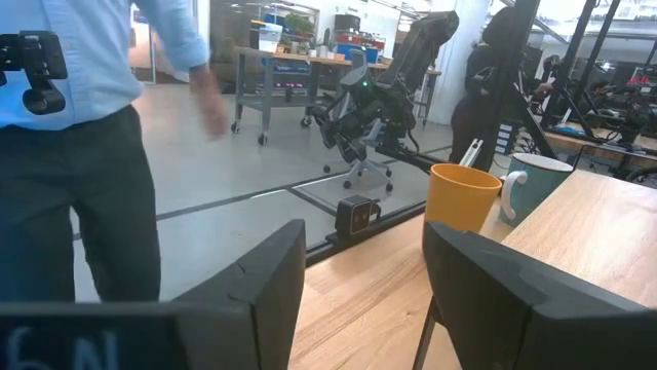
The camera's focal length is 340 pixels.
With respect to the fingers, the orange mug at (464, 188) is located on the right.
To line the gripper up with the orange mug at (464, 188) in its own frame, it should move 143 mm right and 83 mm down.
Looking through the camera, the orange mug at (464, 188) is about 382 mm away.
